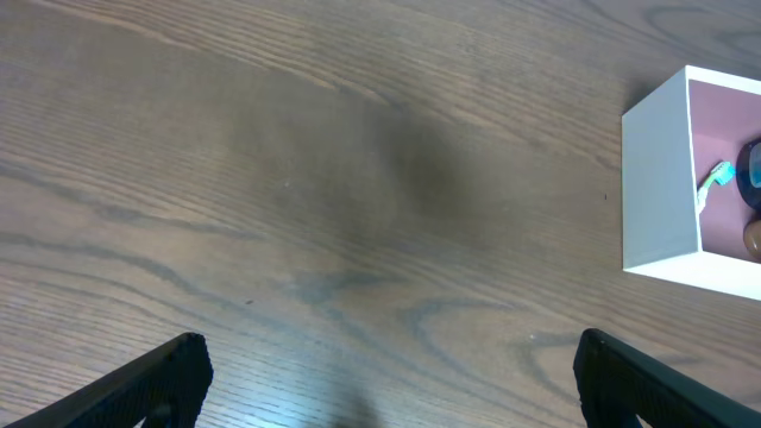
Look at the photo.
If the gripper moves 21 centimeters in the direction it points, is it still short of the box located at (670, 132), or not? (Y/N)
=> Y
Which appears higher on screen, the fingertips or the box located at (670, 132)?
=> The box located at (670, 132)
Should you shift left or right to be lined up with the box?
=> Right
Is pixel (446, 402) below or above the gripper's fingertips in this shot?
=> Below
